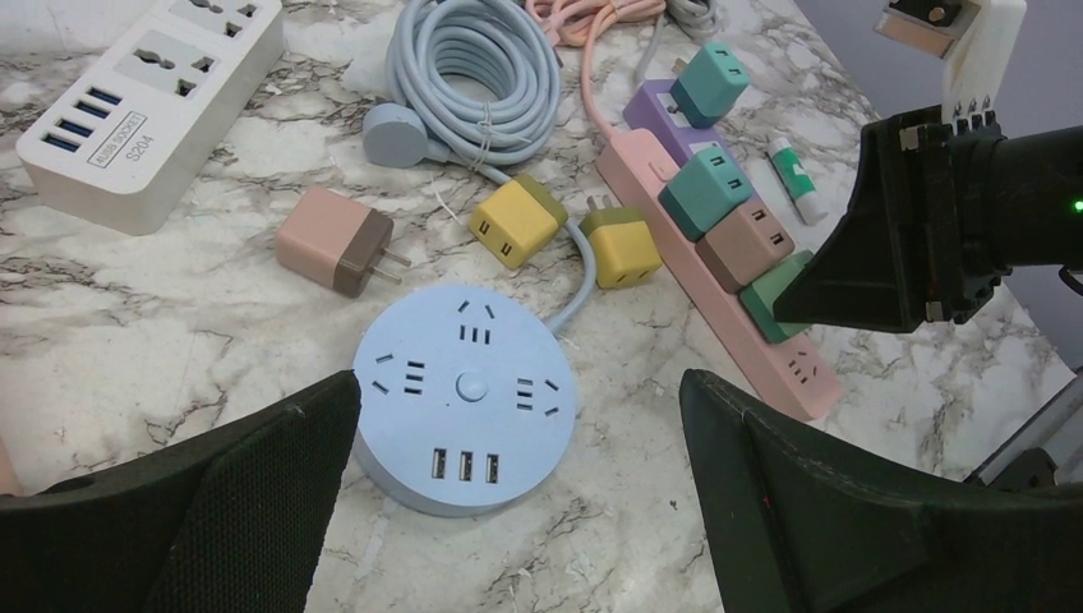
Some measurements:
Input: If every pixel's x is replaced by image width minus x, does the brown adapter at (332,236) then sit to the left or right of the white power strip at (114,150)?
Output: left
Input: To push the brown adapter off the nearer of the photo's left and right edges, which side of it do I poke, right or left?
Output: right
